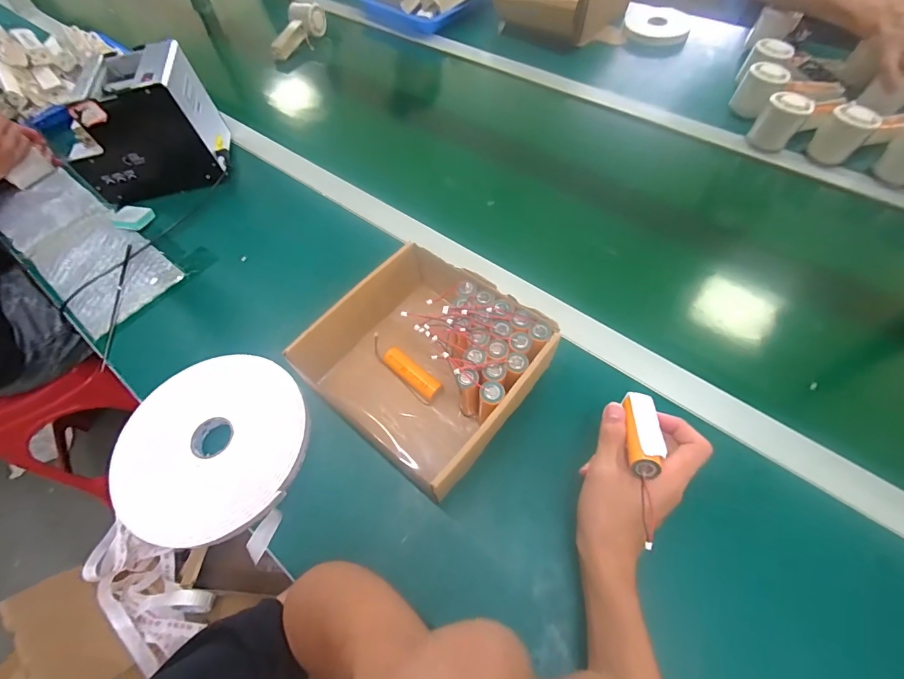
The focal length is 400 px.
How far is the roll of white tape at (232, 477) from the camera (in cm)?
40.4
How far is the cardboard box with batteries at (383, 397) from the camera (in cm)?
40.6
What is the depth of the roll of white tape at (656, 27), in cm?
80.3
